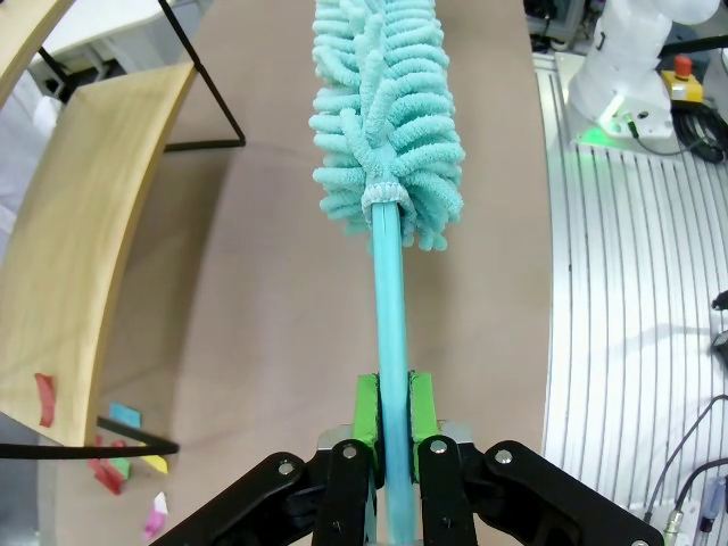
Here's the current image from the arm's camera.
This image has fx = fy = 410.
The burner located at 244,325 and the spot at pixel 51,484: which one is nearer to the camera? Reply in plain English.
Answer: I'd need a view that shows the burner, and this one doesn't.
What's the range from the camera to the spot at pixel 124,55? Reply in plain English.
Answer: It's roughly 826 mm from the lens.
Give a pixel on a teal fluffy duster, and its distance along the optical axis in mm.
Answer: 387,101, 137 mm
What's the range from the camera to the spot at pixel 721,341? Reply in plain English.
Answer: Depth: 470 mm.
